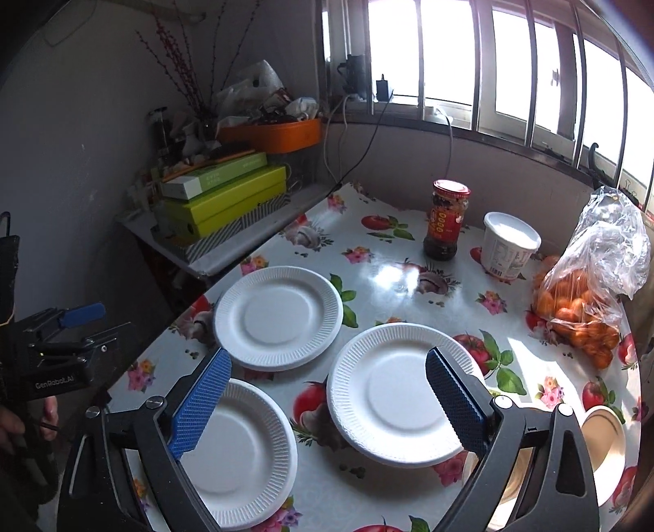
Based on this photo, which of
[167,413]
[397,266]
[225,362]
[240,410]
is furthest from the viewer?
[397,266]

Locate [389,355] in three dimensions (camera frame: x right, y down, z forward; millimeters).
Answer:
(74, 91, 279)

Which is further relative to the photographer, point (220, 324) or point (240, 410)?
point (220, 324)

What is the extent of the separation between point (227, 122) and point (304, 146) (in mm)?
240

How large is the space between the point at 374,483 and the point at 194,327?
30.8 centimetres

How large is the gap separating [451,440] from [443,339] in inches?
5.12

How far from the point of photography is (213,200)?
456 millimetres

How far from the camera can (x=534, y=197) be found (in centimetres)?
42.7

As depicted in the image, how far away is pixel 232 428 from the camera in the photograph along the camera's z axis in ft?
0.720

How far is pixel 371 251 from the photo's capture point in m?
0.454

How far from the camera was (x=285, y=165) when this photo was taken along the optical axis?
613mm

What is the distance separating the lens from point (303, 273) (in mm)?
383

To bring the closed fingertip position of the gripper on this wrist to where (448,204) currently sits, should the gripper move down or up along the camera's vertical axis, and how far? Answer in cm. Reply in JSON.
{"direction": "up", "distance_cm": 15.5}

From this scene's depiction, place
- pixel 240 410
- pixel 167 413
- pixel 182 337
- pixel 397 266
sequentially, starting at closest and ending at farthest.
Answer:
pixel 167 413, pixel 240 410, pixel 182 337, pixel 397 266

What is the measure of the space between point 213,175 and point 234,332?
355 millimetres

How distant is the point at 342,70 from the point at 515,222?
619mm

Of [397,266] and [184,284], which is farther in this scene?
[184,284]

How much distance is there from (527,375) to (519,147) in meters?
0.501

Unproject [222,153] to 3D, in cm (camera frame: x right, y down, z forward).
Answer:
(-25.8, -30.9, 53.0)

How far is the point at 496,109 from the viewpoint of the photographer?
1.383 ft

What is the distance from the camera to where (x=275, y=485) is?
167 mm

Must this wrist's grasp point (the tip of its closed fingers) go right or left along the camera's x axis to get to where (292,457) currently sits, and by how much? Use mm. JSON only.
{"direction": "left", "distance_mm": 33}

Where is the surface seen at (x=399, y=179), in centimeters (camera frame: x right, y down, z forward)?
(19.4, -26.2, 61.7)

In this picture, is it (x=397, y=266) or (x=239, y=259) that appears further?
(x=239, y=259)

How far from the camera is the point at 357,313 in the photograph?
13.42 inches

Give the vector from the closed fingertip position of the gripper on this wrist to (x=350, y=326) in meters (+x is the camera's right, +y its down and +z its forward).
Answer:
(0.030, 0.027, 0.196)

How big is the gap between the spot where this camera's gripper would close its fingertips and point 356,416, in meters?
0.135
